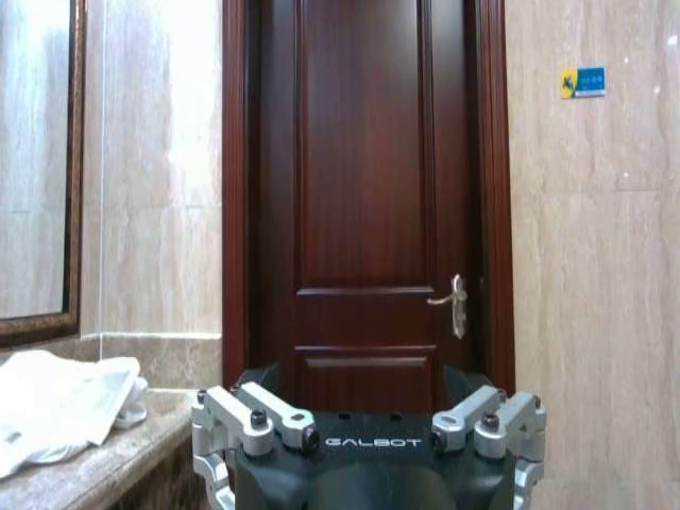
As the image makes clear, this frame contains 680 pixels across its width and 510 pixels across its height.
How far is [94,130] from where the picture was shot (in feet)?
3.519

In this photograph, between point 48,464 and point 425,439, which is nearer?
point 425,439

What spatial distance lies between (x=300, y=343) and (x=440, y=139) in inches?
25.86

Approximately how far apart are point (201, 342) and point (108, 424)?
0.325 meters

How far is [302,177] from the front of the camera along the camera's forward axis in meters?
1.126

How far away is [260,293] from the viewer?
1116 millimetres

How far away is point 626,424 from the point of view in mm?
918

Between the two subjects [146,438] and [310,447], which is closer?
[310,447]

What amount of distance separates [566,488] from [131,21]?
1.661m

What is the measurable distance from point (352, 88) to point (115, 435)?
94.7 centimetres

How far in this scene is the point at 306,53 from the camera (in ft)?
3.747

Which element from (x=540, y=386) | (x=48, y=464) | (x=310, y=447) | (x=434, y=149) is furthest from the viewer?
(x=434, y=149)

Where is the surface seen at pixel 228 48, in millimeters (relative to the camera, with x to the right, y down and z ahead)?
(-344, -477, 1050)

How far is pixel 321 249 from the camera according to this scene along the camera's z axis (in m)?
1.113

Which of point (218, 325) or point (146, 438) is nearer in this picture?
point (146, 438)

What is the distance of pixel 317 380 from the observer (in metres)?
1.096

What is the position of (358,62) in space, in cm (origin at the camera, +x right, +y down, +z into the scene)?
(5.2, -47.8, 112.8)

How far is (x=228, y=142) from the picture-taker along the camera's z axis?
1.029 metres

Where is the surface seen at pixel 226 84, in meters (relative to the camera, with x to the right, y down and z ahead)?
(-0.349, -0.393, 1.045)

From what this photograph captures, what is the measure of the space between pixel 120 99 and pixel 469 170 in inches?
43.90

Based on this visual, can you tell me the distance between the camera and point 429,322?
1.073 meters

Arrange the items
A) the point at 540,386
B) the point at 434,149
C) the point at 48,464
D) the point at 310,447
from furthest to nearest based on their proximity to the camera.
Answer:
the point at 434,149
the point at 540,386
the point at 48,464
the point at 310,447

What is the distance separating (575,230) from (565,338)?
0.739 ft
